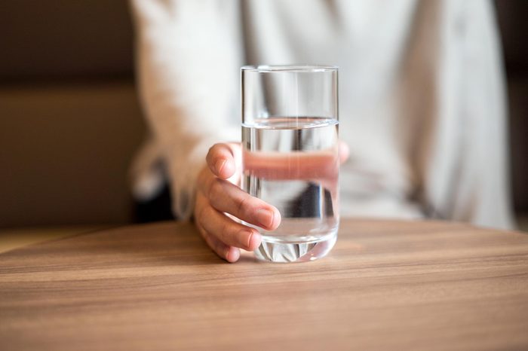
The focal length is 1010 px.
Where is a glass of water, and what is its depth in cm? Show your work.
Position in the image: (293, 156)
Edges: (285, 65), (302, 260)
Apparent size = sqrt((302 - 285)^2 + (260 - 65)^2) = 196 px
Physical size ≈ 12.4 cm
Distance from the camera = focal length * physical size / apparent size = 1010 * 12.4 / 196 = 63.9 cm
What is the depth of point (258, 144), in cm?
63.3
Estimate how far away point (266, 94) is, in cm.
65.8
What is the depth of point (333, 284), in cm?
59.9
